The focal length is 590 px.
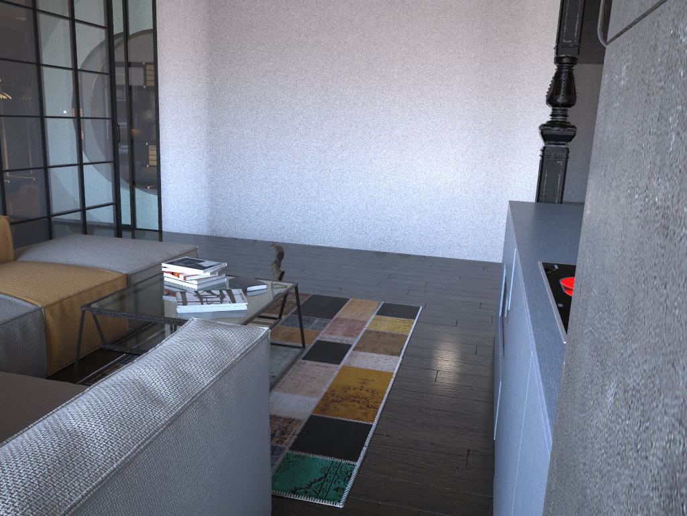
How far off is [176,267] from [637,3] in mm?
2776

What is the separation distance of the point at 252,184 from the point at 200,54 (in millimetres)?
1392

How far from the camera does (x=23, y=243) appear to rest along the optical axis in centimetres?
439

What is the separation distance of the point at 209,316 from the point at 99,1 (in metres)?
3.68

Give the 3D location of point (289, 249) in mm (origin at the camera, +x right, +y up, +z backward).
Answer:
(-535, 121, -5889)

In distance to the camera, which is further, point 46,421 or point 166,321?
point 166,321

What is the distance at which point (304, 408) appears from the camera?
264 cm

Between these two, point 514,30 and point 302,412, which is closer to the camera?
point 302,412

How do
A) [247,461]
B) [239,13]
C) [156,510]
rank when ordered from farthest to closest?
[239,13] → [247,461] → [156,510]

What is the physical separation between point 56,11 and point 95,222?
1.69 meters

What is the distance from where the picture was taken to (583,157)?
35.4ft

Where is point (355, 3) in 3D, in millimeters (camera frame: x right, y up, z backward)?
(116, 2406, -5538)

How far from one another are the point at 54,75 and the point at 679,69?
4.99 meters

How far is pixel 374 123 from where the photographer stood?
226 inches

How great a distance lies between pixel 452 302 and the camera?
4355 mm

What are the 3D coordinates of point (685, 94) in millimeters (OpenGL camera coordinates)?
(195, 95, -339)

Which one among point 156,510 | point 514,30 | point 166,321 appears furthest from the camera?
point 514,30

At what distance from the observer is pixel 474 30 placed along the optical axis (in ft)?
17.5

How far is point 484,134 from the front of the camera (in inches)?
217

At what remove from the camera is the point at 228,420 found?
4.79ft

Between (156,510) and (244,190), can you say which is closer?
(156,510)

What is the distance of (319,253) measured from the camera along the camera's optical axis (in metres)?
5.77

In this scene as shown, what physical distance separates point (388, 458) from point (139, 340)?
1324 mm
